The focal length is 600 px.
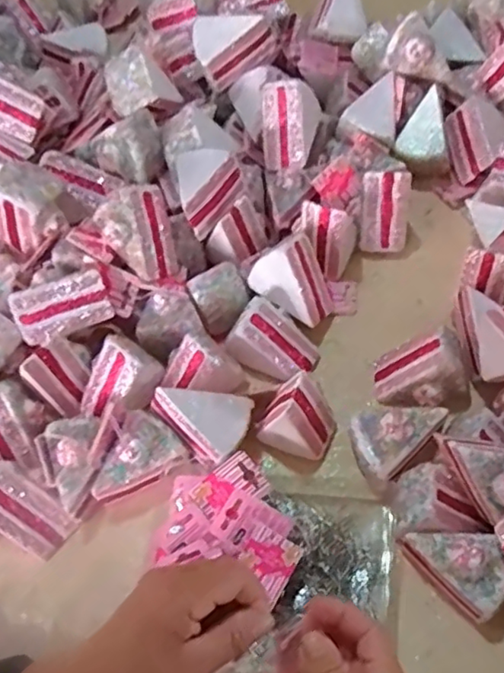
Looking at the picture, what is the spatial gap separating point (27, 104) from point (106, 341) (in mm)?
324

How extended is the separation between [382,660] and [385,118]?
0.635 metres

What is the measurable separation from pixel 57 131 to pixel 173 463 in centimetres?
47.4

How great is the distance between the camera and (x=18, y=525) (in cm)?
56.7

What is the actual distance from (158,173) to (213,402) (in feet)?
1.103

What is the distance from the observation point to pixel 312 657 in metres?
0.320

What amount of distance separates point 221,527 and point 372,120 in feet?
1.717

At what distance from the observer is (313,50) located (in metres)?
0.841

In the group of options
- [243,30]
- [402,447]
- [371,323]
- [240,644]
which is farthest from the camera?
[243,30]

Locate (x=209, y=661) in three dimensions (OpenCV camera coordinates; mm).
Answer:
(-23, 176, 309)

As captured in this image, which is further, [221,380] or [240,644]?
[221,380]

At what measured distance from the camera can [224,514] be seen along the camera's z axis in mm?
520

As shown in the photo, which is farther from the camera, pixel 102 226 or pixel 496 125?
pixel 496 125

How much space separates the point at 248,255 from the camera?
705 millimetres

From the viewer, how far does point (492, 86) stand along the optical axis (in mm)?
792

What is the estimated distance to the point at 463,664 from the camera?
1.510ft

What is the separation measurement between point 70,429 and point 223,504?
16.7cm

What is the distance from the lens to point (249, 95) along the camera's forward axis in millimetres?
797

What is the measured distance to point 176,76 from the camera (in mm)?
839

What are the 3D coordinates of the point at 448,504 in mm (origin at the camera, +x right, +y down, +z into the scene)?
(167, 143, 487)

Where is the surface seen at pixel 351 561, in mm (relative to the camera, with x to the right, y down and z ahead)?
(89, 203, 517)

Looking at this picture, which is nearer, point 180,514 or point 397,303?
point 180,514

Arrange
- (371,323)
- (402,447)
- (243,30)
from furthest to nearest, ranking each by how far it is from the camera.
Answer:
(243,30) > (371,323) > (402,447)
